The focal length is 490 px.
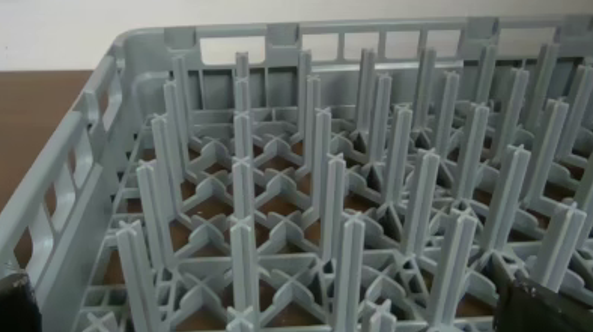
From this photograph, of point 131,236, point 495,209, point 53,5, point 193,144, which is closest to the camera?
point 131,236

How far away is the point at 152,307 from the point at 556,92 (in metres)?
0.447

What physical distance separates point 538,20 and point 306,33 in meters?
0.224

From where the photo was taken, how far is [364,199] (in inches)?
15.31

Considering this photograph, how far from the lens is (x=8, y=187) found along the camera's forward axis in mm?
408

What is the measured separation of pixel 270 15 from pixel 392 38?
159 mm

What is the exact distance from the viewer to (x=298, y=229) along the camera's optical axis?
1.095 feet

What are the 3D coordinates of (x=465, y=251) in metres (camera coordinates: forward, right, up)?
(0.248, 0.082, -0.041)

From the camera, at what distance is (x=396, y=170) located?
1.173 feet

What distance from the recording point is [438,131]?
0.412 metres

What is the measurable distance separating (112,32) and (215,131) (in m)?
0.240

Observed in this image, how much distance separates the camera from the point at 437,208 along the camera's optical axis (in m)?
0.377

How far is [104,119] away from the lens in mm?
358

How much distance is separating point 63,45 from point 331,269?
47.3cm

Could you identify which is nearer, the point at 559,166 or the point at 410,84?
the point at 559,166

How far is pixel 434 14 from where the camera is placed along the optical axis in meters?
0.590

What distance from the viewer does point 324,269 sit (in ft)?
1.057

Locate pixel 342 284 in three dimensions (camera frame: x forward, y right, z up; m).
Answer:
(0.254, 0.023, -0.059)

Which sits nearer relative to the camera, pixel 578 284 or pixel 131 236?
pixel 131 236

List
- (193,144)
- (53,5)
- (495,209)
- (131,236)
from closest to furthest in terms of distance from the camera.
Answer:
1. (131,236)
2. (495,209)
3. (193,144)
4. (53,5)

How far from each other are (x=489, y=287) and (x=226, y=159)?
8.82 inches

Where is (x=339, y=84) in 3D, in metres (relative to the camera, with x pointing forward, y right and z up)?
(0.480, 0.042, 0.080)

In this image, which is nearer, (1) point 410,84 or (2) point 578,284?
(2) point 578,284
